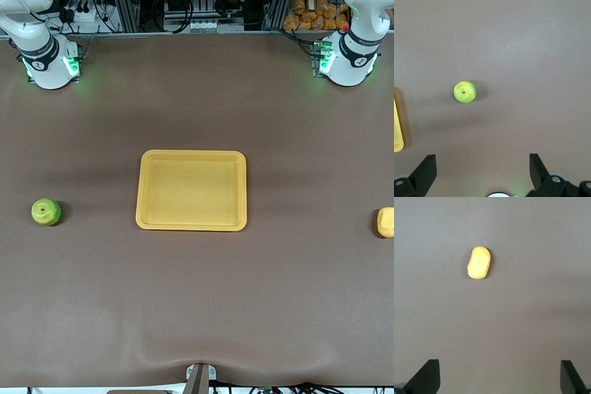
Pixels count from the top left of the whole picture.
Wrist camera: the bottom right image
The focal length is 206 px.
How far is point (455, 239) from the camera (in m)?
0.599
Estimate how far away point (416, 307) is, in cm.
64.2
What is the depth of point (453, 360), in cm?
67.5
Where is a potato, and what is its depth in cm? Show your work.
Position in the image: (480, 263)
Endpoints: (474, 278), (484, 247)
Span in the image = √((484 − 474)² + (278 − 247)²) = 33 px
Actual span ≈ 9.0 cm
Distance = focal length × actual span ÷ span in the image = 206 × 9.0 ÷ 33 = 56.2 cm
